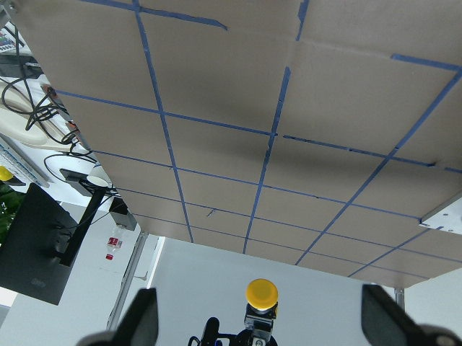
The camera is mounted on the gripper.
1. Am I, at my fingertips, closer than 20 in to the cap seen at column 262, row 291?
yes
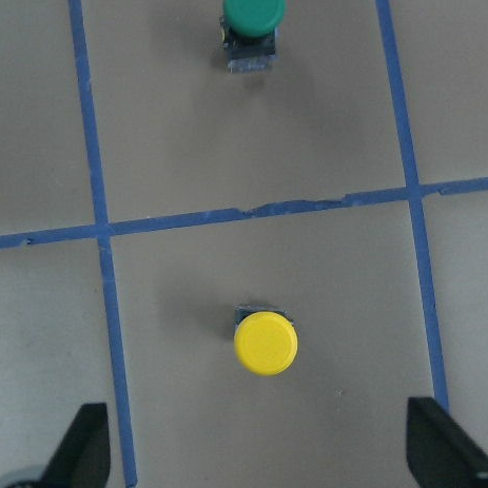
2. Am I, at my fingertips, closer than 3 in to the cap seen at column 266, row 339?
no
